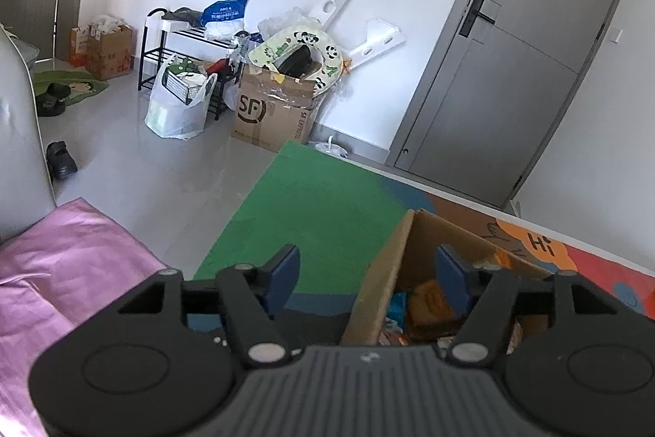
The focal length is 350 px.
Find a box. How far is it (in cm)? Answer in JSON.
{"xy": [277, 107], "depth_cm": 160.3}
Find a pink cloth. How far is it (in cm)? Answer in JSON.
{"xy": [91, 271], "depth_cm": 41.8}
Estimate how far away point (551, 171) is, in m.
1.773
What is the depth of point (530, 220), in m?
1.810
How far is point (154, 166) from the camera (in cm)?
132.0
